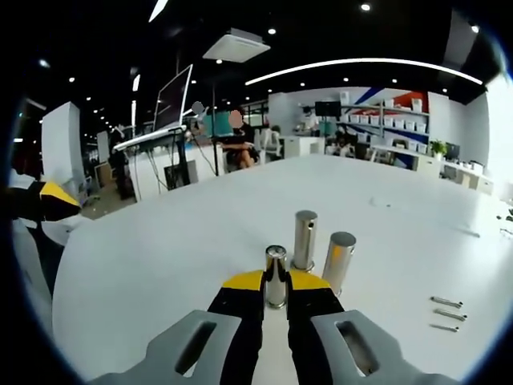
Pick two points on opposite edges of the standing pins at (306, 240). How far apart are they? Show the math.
Physical span ~ 1.8 cm
Endpoints: (294, 239), (314, 241)
Span in the image = sqrt((314 - 294)**2 + (241 - 239)**2) = 20 px
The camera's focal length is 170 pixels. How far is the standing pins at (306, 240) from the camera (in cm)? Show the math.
Depth = focal length * physical span / span in the image = 170 * 1.8 / 20 = 15.3 cm
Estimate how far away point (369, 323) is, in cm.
4.4
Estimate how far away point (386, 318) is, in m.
0.09
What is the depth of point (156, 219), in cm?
26.7
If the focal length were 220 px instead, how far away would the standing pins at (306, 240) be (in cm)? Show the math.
Depth = focal length * physical span / span in the image = 220 * 1.8 / 20 = 19.8 cm
